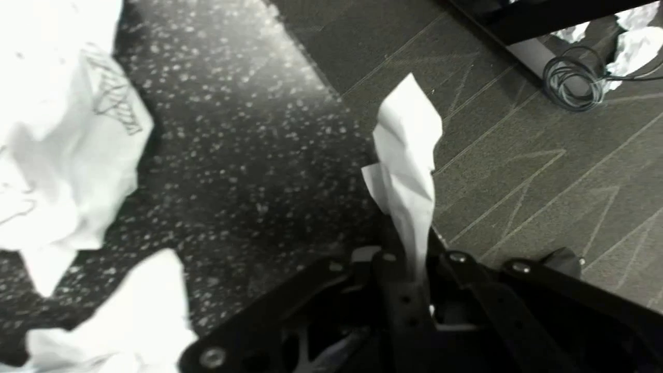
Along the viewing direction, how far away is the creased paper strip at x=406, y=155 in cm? 14.0 centimeters
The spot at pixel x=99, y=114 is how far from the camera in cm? 11.8 centimeters
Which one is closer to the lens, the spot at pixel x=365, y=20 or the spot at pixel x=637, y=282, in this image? the spot at pixel x=365, y=20
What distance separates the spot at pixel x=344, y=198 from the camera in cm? 16.6 centimeters
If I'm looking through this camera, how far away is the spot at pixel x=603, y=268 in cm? 125.0 centimeters
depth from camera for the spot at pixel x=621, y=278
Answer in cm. 126.8 centimeters
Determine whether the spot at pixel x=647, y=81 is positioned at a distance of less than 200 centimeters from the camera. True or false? true
